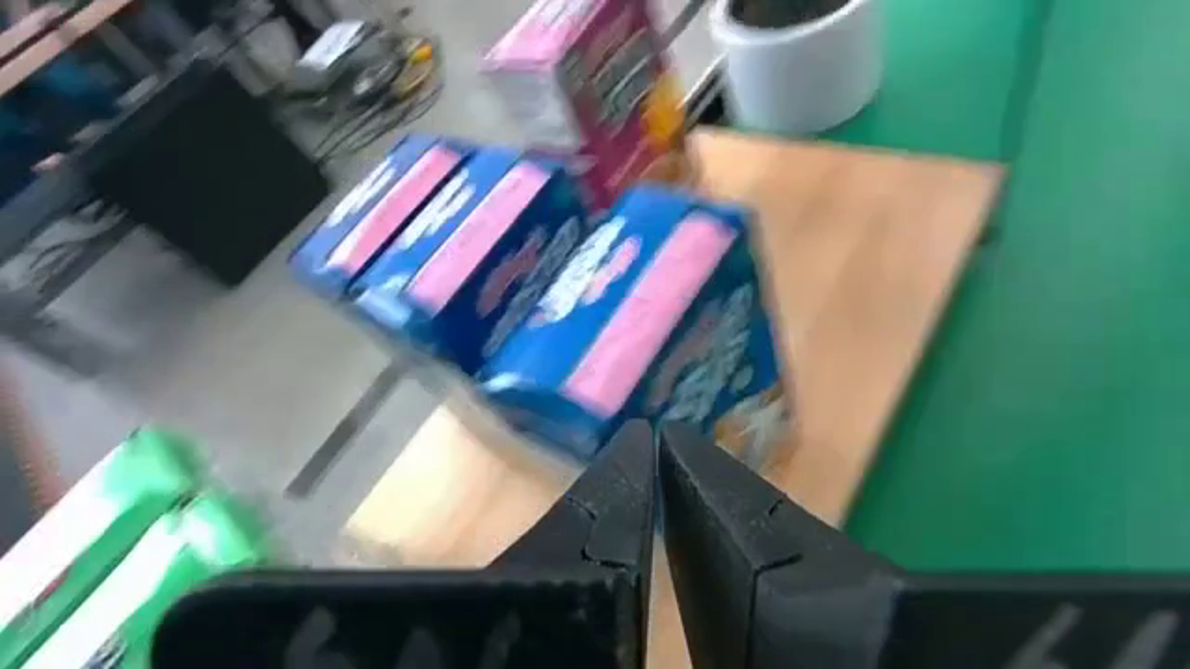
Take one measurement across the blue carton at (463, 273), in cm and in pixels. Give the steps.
Real size ≈ 7.2 cm
Opposite edges: (404, 341), (560, 165)
Size in pixels = sqrt((560 - 404)^2 + (341 - 165)^2) = 235 px
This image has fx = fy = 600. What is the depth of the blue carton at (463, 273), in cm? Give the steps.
Depth = focal length * real size / size in pixels = 600 * 7.2 / 235 = 18.4 cm
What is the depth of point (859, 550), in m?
0.062
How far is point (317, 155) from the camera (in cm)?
259.6
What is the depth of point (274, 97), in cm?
275.9
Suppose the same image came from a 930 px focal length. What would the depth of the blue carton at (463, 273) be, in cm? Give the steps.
Depth = focal length * real size / size in pixels = 930 * 7.2 / 235 = 28.5 cm
